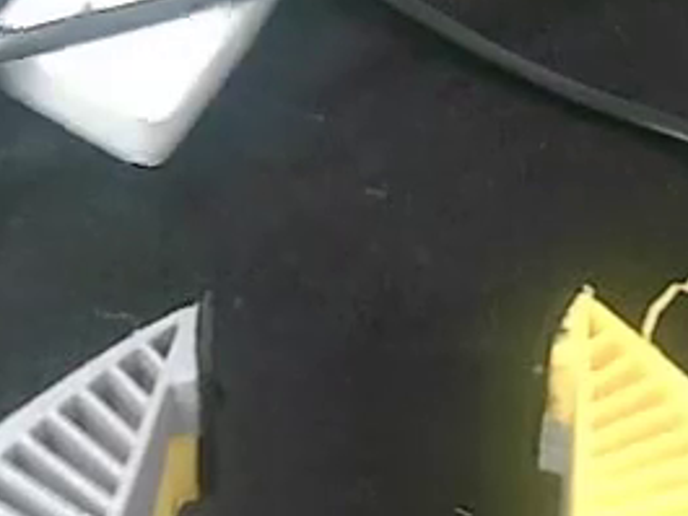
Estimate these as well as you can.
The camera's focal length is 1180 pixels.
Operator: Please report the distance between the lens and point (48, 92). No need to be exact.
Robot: approx. 19 cm
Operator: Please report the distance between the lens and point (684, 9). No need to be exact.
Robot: approx. 23 cm
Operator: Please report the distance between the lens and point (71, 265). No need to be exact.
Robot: approx. 19 cm
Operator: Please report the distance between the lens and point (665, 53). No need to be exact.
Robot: approx. 23 cm
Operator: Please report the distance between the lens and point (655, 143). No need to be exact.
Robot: approx. 22 cm
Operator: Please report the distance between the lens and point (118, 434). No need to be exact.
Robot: approx. 10 cm
